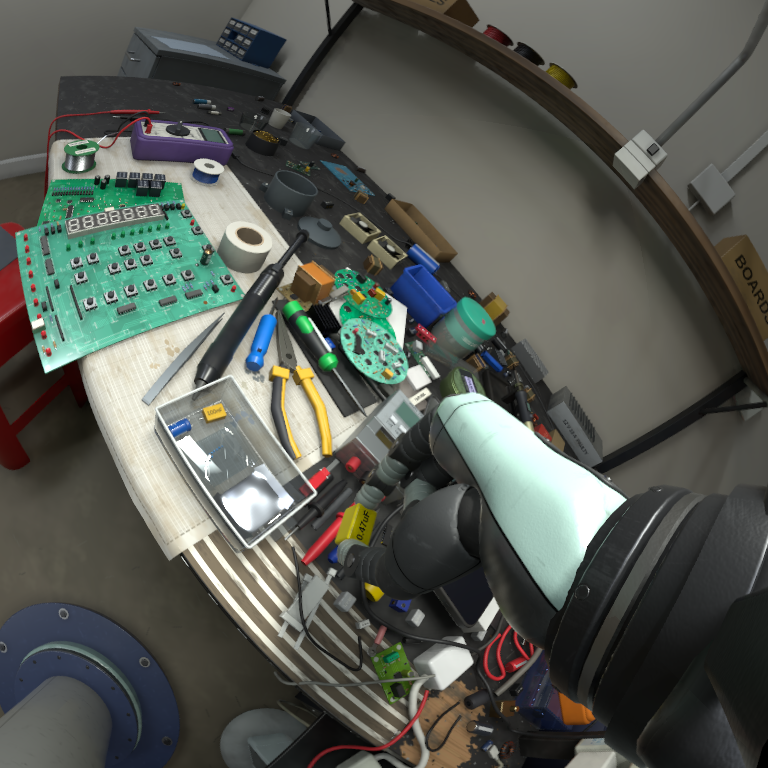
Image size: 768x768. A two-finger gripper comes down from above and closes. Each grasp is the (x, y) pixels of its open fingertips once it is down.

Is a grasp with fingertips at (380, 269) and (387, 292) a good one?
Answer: No

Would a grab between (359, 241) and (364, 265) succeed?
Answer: No

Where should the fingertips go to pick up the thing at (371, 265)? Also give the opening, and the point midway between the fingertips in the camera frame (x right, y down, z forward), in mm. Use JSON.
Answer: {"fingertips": [[362, 252], [370, 279]], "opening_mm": 72, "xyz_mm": [-29, -196, 544]}

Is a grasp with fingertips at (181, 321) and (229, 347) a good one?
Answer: Yes

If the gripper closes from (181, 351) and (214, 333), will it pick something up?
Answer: No

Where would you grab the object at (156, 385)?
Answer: [[177, 343], [201, 361]]

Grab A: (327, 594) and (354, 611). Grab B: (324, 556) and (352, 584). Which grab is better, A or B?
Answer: A

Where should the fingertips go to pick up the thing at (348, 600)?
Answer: [[327, 588], [355, 615]]

